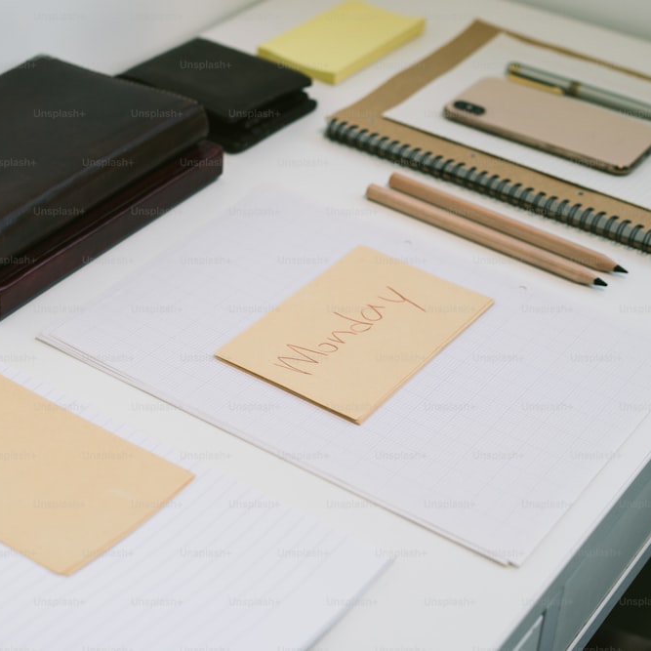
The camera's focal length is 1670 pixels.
Say which is nearer to the lens: the smartphone or the graph paper notepad at (x=437, y=425).
Answer: The graph paper notepad is the nearer one.
For this image, determine the depth of the leather notebook cover at (x=230, y=89).
Answer: I'd say 1024mm.
Not the pixel distance, the real one: how far is the silver pen at (x=587, y=93) from the wooden pencil at (x=484, y=235)?
Answer: 178mm
